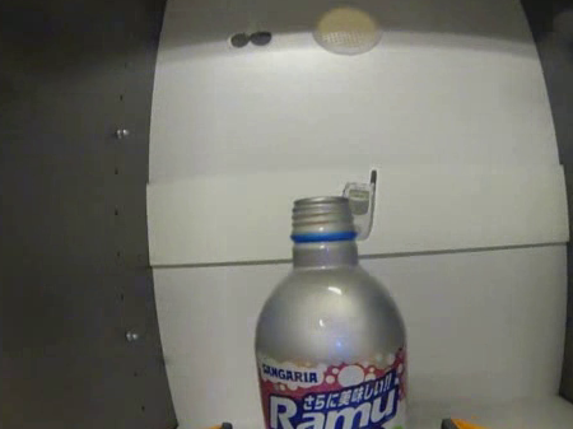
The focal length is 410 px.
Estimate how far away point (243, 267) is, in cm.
28.3
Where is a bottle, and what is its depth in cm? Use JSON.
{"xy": [332, 386], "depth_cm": 13.0}
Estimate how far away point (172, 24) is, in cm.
28.6
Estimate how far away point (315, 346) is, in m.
0.133
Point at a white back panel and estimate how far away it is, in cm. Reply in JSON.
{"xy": [355, 120], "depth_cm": 28.8}
